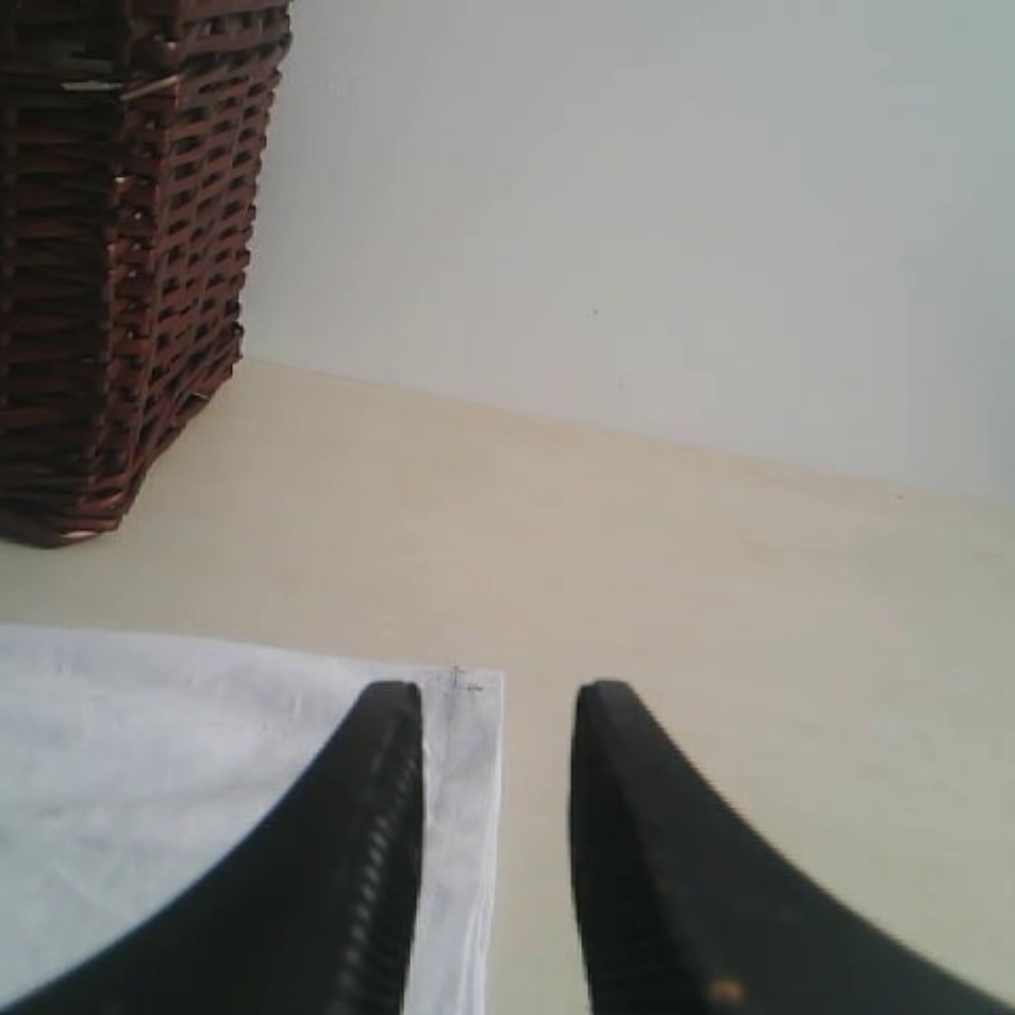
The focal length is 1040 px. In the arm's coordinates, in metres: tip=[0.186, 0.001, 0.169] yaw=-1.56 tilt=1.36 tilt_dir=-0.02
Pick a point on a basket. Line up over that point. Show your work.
Basket: at (13, 254)
Going straight down, the gripper lands: below the image
Gap right in the image ≈ -0.167 m
Gap up in the image ≈ 0.298 m
Image right, in the arm's axes = (cos(yaw), sin(yaw)) = (cos(-1.56), sin(-1.56)) = (0.011, -1.000)
Image up, in the arm's axes = (-sin(yaw), cos(yaw)) = (1.000, 0.011)
Move = gap right × image right + gap up × image up = -0.167 × (0.011, -1.000) + 0.298 × (1.000, 0.011) = (0.296, 0.170) m
New position = tip + move = (0.186, 0.001) + (0.296, 0.170) = (0.482, 0.171) m
Length of the move = √(0.296² + 0.170²) = 0.341 m
Lined up already (within 0.02 m)? 0.341 ≥ 0.02, so no
